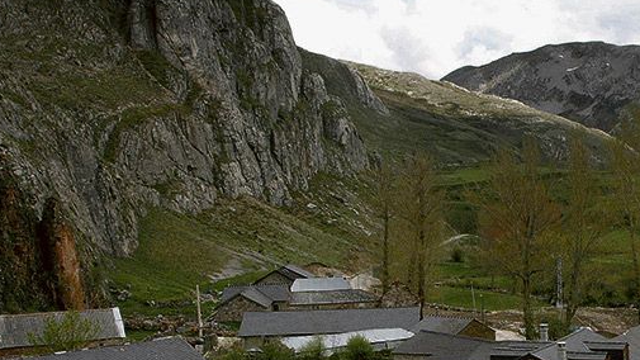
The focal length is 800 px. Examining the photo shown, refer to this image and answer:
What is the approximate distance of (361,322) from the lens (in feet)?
190

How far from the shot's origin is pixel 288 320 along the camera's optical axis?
2362 inches

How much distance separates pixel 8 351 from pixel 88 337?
14.9 feet

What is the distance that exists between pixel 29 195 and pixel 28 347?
52.4 ft

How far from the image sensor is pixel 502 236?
56.8m

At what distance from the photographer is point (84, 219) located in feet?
279

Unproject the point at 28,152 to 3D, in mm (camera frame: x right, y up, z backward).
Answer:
(-25398, 2216, -80091)

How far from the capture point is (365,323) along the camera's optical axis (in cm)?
5786

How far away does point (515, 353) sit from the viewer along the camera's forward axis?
38.4 m

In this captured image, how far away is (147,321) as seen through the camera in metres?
67.5

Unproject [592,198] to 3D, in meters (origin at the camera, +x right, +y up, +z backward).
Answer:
(19.92, -1.26, -56.58)

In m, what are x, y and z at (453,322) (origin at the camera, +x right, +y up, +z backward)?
(8.77, -9.41, -52.14)

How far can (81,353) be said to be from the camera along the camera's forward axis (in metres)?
36.7

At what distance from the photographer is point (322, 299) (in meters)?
72.2

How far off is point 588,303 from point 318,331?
27.0 m
